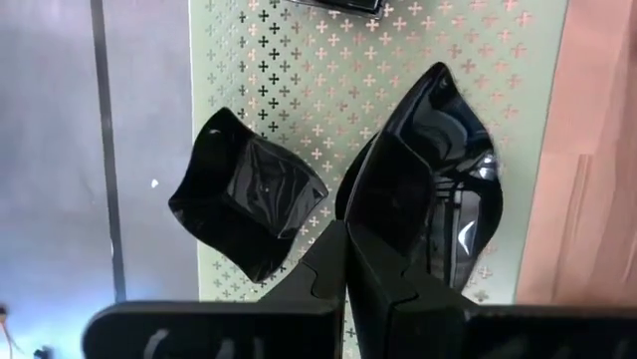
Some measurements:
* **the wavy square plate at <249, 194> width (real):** 0.083 m
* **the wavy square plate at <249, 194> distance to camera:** 0.209 m
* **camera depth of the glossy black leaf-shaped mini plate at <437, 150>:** 0.162 m
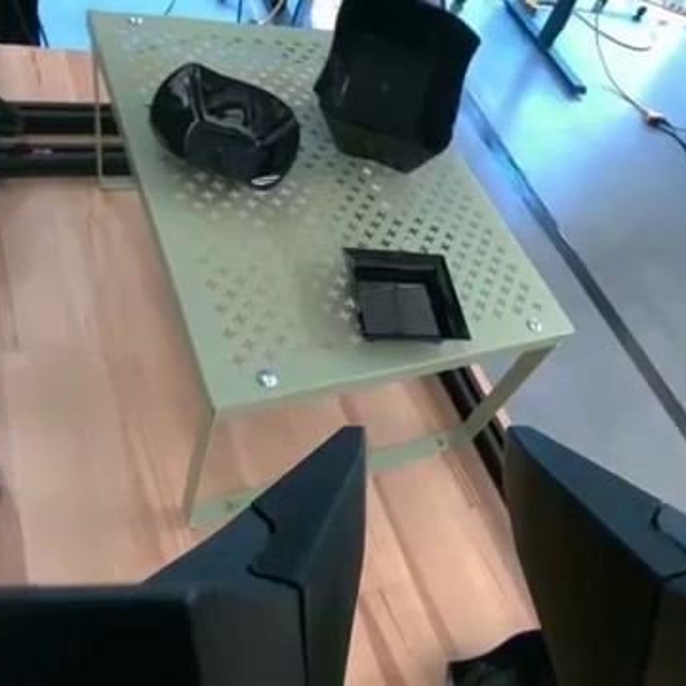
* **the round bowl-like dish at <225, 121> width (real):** 0.085 m
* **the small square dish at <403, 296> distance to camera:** 0.342 m
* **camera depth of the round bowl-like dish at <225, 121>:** 0.361 m
